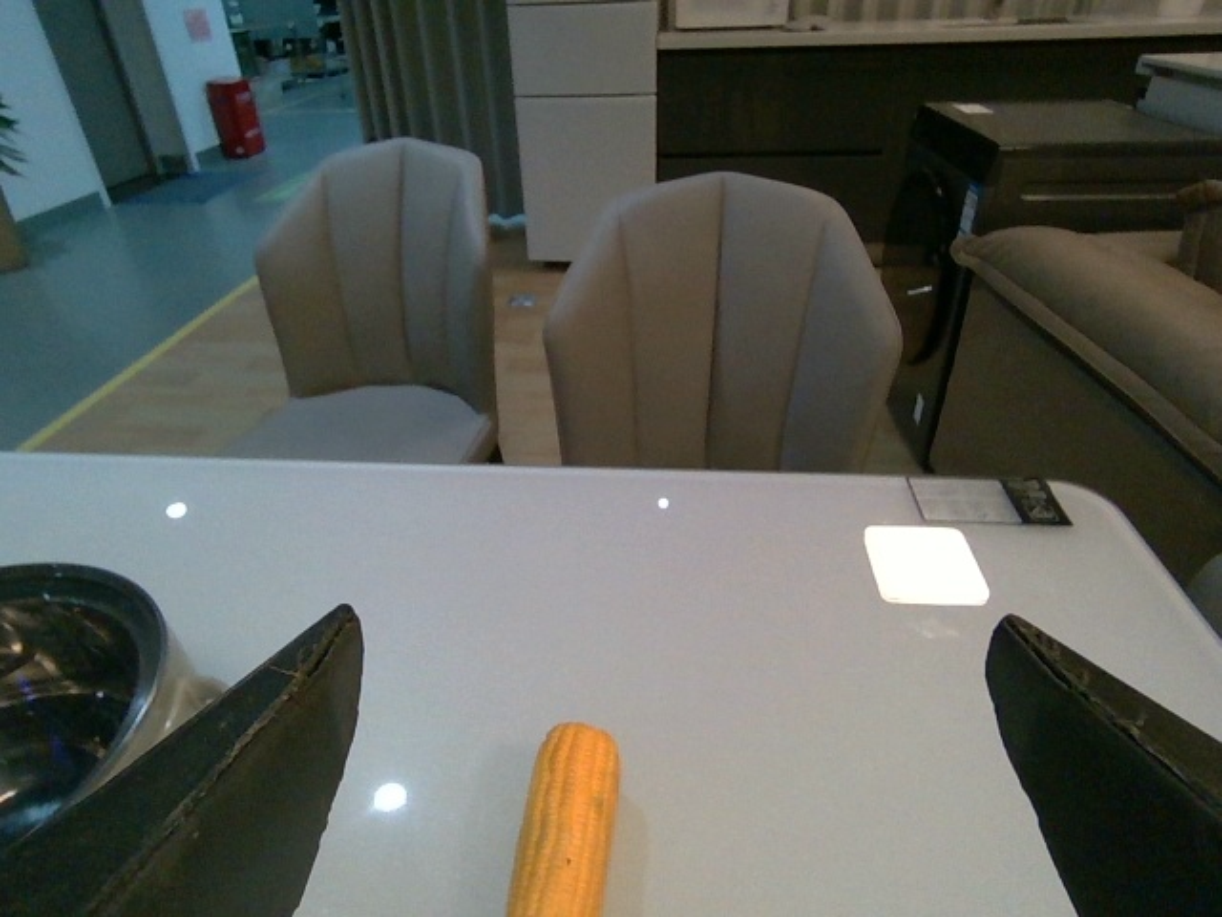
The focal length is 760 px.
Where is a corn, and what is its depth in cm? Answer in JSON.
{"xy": [575, 782], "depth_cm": 41.3}
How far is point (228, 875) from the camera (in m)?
0.071
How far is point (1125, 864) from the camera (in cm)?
7.8
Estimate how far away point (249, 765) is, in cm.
7.3
